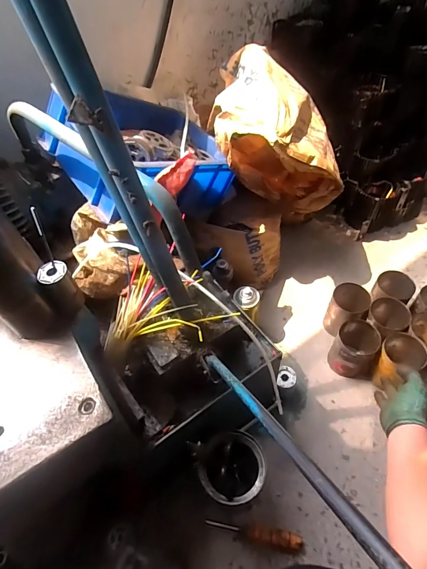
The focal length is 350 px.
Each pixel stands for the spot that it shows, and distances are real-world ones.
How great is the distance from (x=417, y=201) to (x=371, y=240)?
0.629ft

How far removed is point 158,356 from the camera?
1.769 feet

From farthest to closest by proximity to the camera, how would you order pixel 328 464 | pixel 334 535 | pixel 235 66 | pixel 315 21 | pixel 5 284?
pixel 315 21, pixel 235 66, pixel 328 464, pixel 334 535, pixel 5 284

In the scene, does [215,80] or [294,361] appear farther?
[215,80]

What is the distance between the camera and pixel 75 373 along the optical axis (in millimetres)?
441

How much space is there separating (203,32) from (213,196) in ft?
1.56

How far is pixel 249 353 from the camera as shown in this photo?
2.136 ft

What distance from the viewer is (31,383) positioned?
17.31 inches

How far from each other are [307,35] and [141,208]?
1038mm

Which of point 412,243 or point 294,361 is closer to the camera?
point 294,361

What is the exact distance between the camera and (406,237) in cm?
113.6

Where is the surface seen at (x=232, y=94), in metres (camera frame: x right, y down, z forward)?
(0.043, -0.427, 0.777)

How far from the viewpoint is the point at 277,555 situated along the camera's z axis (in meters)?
0.67

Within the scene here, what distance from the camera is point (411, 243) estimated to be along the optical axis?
1122 millimetres

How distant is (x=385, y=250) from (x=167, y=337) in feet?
2.80

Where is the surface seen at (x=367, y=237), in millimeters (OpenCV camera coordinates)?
(506, -155, 1139)

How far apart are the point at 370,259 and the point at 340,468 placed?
626 millimetres

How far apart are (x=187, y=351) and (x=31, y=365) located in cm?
21.9

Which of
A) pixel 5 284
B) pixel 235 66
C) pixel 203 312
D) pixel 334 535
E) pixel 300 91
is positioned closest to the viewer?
pixel 5 284

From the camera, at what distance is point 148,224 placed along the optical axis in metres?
0.39

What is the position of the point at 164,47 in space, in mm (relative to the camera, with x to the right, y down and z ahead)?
(-131, -627, 918)

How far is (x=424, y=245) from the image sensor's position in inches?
43.94

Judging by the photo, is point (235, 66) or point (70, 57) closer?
point (70, 57)
